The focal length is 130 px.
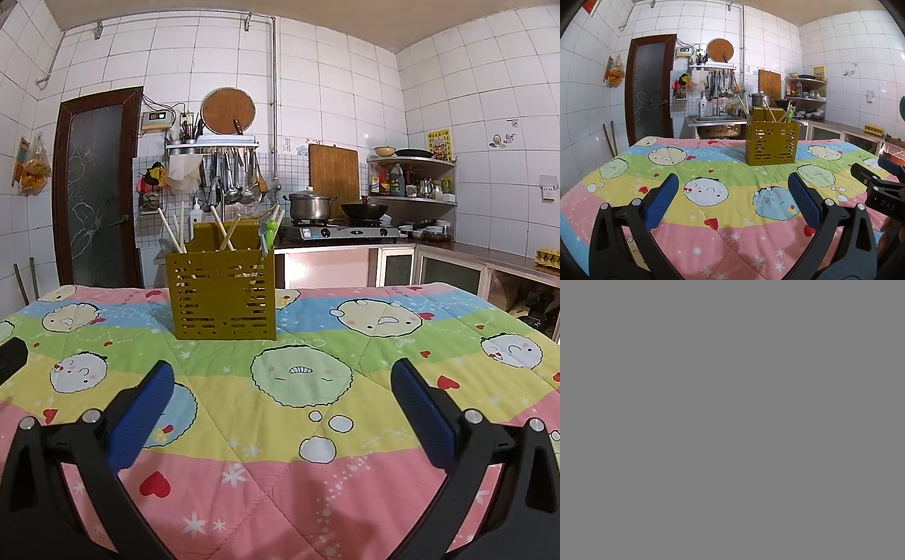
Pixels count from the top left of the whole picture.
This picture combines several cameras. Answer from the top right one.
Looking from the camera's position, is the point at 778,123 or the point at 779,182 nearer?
the point at 779,182

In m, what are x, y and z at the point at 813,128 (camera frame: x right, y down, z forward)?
(1.086, -0.111, 1.560)

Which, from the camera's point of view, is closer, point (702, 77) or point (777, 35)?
point (702, 77)

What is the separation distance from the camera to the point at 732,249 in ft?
0.427

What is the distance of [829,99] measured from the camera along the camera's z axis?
5.629 feet

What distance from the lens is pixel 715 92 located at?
156.1 centimetres

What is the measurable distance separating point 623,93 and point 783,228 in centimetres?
191.0

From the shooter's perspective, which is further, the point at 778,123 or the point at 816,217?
the point at 778,123

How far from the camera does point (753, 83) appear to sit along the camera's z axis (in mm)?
1801

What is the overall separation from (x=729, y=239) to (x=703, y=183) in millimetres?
155

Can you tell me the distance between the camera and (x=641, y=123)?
140.1cm

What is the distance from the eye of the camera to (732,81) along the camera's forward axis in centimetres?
163.0

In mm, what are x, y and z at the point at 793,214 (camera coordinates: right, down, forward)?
(105, 135, 186)

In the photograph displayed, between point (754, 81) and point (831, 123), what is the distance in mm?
1302

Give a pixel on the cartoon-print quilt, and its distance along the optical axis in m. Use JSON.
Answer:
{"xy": [711, 172], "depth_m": 0.332}

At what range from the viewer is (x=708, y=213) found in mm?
196

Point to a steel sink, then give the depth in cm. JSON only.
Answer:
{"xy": [719, 127], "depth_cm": 123.5}

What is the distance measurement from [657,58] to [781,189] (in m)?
1.818

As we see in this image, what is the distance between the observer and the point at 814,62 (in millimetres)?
1832
